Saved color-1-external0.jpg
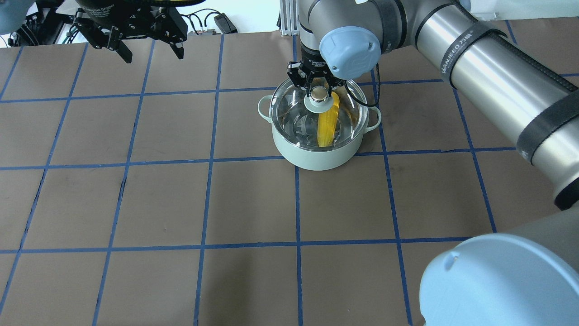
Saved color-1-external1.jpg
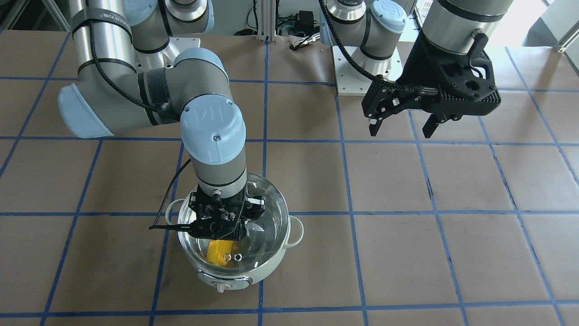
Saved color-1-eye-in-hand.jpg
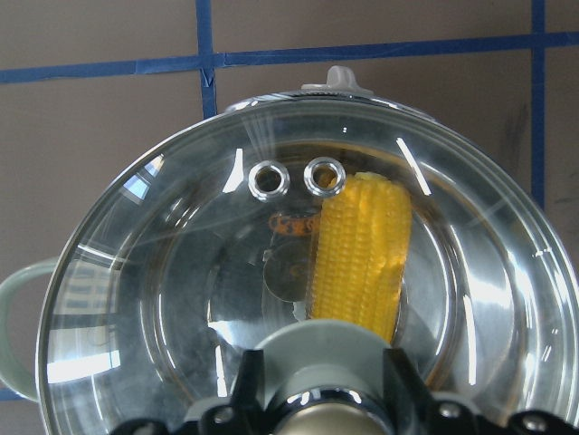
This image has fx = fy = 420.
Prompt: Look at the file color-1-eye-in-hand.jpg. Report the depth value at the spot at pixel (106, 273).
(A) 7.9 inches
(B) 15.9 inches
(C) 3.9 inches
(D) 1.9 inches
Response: (A) 7.9 inches

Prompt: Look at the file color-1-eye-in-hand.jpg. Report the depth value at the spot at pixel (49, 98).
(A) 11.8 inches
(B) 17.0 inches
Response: (A) 11.8 inches

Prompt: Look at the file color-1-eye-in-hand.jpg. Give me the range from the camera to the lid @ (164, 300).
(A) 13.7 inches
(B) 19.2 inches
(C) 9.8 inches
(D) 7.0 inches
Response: (C) 9.8 inches

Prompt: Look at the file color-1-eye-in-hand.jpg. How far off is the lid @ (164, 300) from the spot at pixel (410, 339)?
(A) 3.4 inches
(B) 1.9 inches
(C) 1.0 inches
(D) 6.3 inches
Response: (D) 6.3 inches

